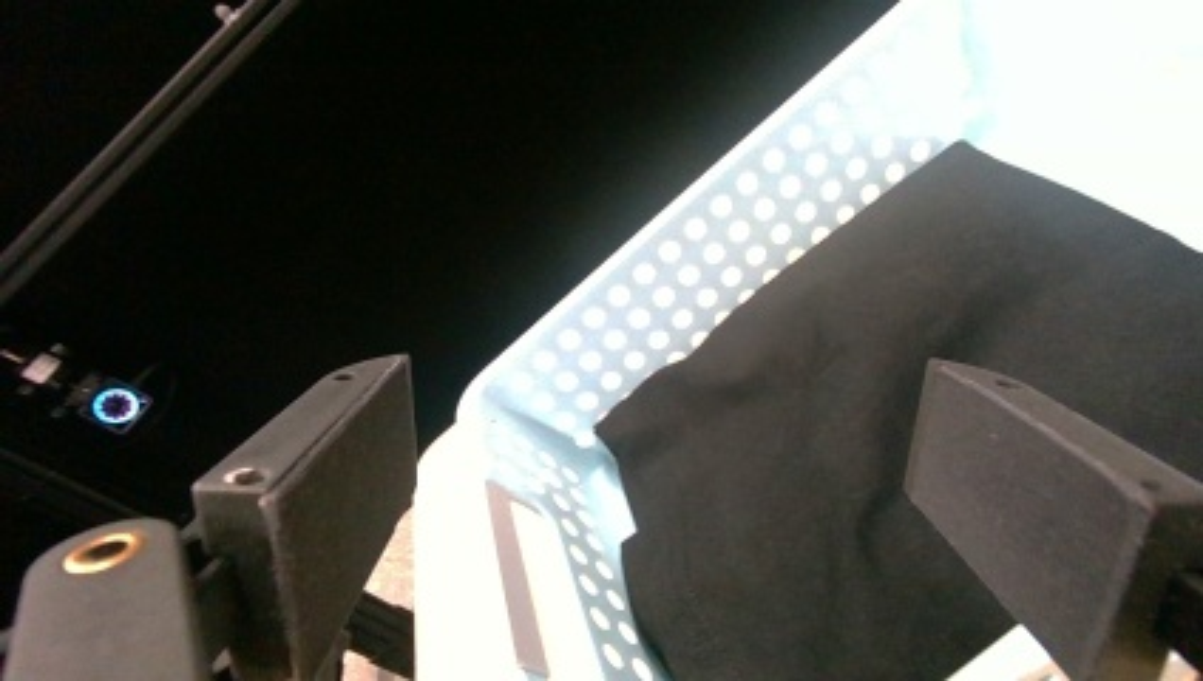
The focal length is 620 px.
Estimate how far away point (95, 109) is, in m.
0.753
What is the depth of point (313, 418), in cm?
7.5
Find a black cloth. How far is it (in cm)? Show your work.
Pixel: (798, 580)
Edge pixels: (651, 641), (1168, 238)
Size in pixels = sqrt((1168 - 651)^2 + (641 - 238)^2) = 656 px
Real size ≈ 21.2 cm
Distance from the camera = focal length * real size / size in pixels = 620 * 21.2 / 656 = 20.0 cm
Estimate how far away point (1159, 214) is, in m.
0.221
